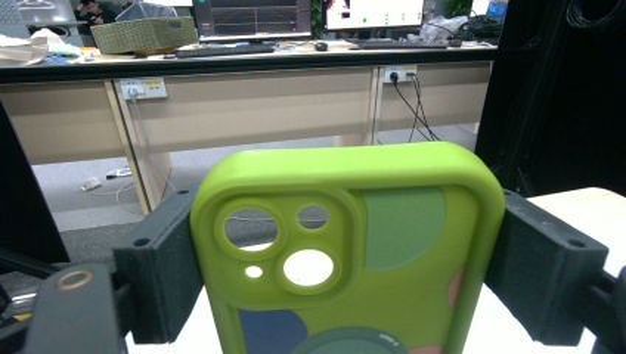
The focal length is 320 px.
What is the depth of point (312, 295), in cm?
8.4
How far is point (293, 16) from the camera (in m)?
1.789
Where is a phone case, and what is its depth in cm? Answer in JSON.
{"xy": [358, 283], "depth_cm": 8.2}
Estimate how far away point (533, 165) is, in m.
1.400
